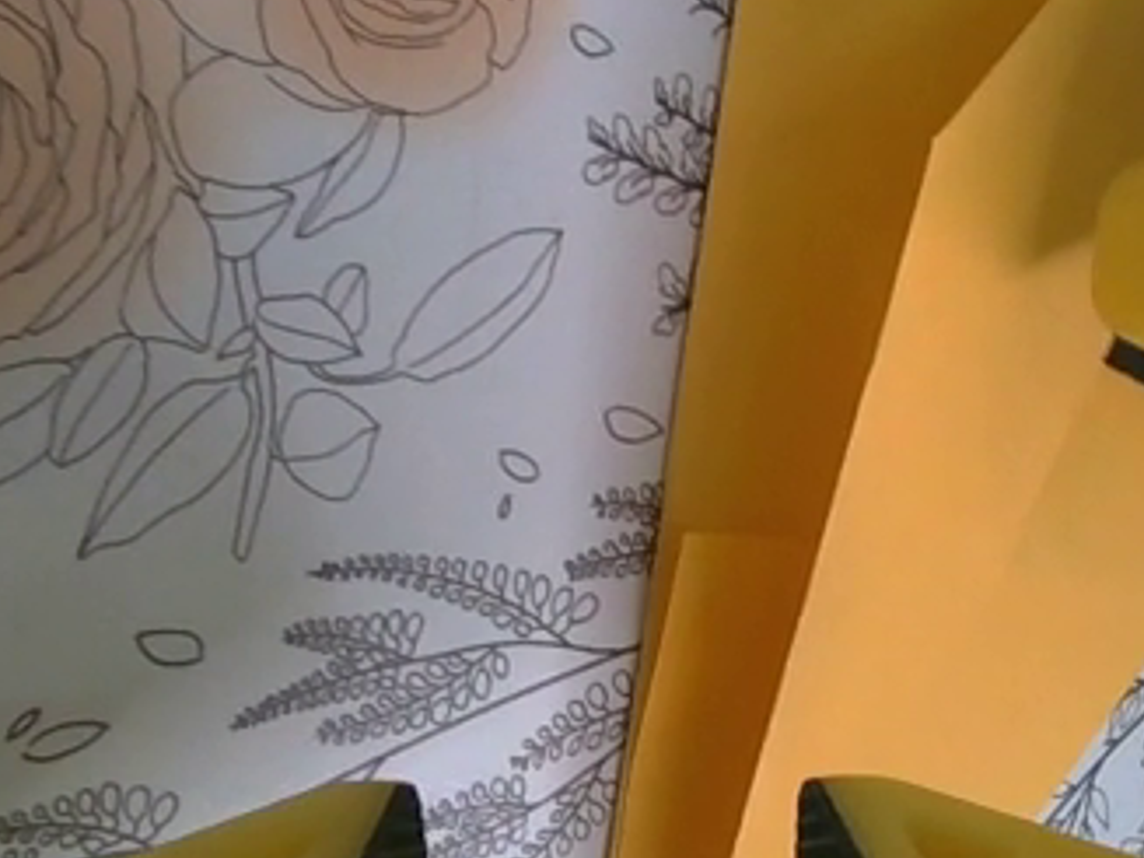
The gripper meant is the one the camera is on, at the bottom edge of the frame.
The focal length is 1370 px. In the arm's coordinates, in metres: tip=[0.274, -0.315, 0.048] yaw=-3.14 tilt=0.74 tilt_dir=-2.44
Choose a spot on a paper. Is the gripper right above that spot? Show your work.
Paper: at (960, 197)
Spot straight below the gripper: (399, 730)
Error right in the picture ≈ 0.050 m
Error up in the picture ≈ 0.048 m
Picture right, in the arm's axes = (cos(yaw), sin(yaw)) = (cos(-3.14), sin(-3.14)) = (-1.000, -0.002)
Picture up, in the arm's axes = (-sin(yaw), cos(yaw)) = (0.002, -1.000)
Move = error right × picture right + error up × picture up = 0.050 × (-1.000, -0.002) + 0.048 × (0.002, -1.000) = (-0.050, -0.048) m
Goal = tip + move = (0.274, -0.315) + (-0.050, -0.048) = (0.224, -0.363) m
Length of the move = √((-0.050)² + (-0.048)²) = 0.069 m
Lined up (within 0.02 m)? 0.069 ≥ 0.02, so no
